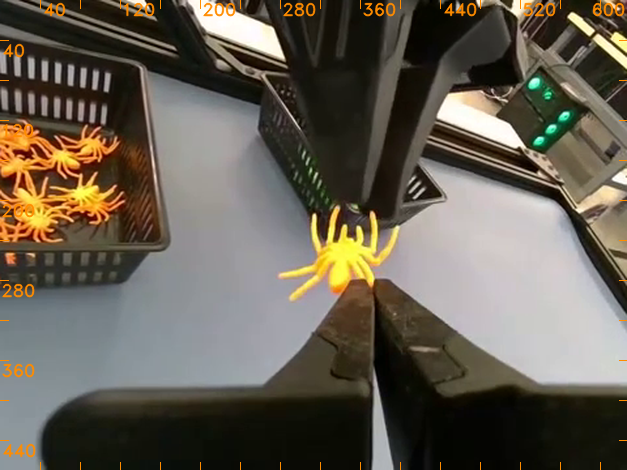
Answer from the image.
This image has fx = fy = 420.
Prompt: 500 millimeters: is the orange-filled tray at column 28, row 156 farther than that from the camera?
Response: no

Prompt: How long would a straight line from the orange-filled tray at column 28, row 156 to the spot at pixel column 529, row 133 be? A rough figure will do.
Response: ~3411 millimeters

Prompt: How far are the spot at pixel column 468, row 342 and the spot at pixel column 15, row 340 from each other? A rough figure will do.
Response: ~213 millimeters

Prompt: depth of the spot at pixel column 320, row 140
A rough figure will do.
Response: ~121 millimeters

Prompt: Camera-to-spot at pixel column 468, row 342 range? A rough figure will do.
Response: ~71 millimeters

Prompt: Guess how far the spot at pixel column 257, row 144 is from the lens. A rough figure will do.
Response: ~376 millimeters

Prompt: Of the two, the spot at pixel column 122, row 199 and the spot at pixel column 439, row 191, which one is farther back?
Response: the spot at pixel column 439, row 191

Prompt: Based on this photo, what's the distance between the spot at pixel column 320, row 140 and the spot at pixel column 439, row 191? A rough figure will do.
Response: ~250 millimeters

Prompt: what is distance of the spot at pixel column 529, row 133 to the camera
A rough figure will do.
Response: ~3084 millimeters

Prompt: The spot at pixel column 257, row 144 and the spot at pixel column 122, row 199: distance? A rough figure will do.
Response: ~143 millimeters

